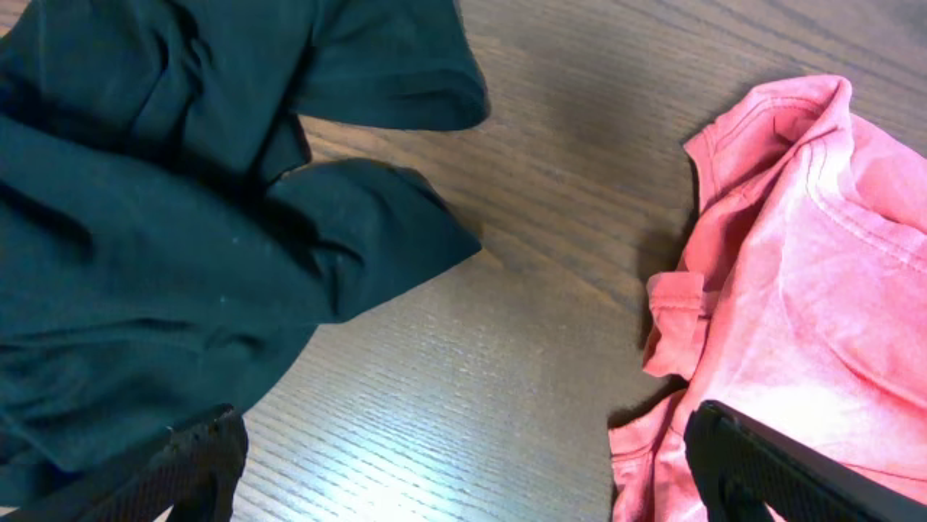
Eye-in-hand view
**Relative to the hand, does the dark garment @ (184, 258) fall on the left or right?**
Left.

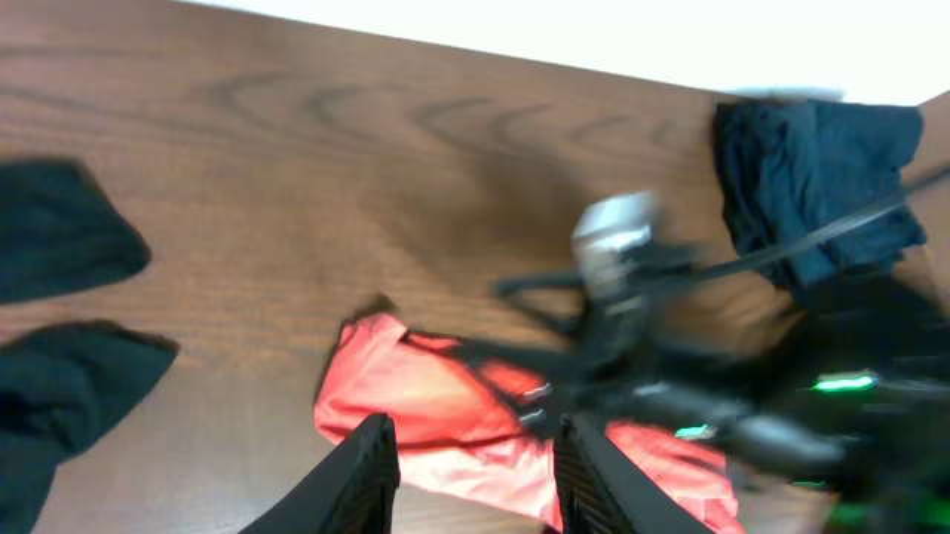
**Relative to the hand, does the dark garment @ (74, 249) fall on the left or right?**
Left.

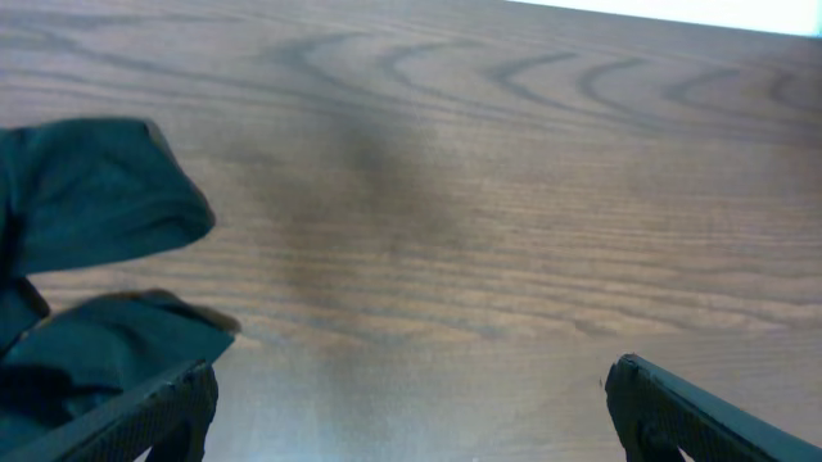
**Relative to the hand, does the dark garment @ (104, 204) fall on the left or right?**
Left.

